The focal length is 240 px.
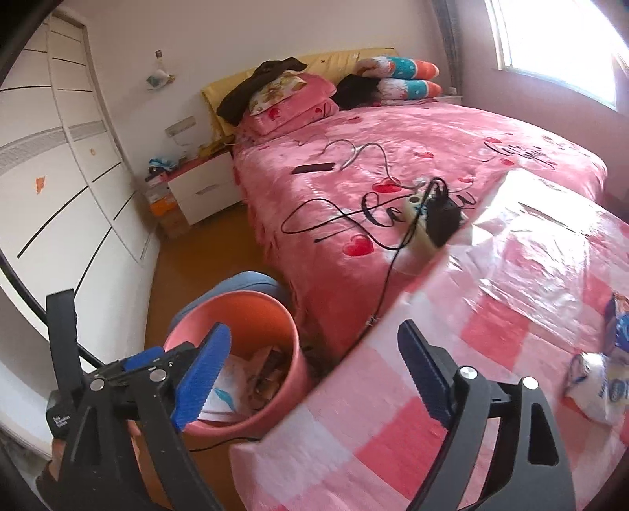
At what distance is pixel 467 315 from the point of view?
0.17 meters

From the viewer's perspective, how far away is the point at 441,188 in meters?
0.31

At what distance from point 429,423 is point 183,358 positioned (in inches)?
5.74

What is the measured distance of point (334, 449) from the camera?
113 millimetres

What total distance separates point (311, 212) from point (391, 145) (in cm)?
50.7

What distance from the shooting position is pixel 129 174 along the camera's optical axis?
1.47m

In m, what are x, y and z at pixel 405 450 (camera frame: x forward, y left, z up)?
(0.108, -0.055, -0.117)

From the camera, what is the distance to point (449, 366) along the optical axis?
0.249 feet

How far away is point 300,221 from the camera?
1.702 ft

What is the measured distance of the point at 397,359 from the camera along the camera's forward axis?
0.14 m

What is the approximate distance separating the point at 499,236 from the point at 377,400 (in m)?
0.22

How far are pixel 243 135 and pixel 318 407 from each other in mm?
1682

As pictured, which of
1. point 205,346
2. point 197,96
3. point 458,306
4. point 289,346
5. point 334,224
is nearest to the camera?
point 205,346

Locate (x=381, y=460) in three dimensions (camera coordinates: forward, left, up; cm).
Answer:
(10.6, -3.9, -12.2)

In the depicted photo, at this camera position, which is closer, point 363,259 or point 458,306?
point 458,306

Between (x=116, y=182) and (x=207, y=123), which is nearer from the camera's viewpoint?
(x=116, y=182)

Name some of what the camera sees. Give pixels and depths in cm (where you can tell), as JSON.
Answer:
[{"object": "table", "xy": [491, 334], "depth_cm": 14.8}, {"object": "white wrapper", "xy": [597, 387]}]

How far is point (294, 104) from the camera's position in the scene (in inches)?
50.96
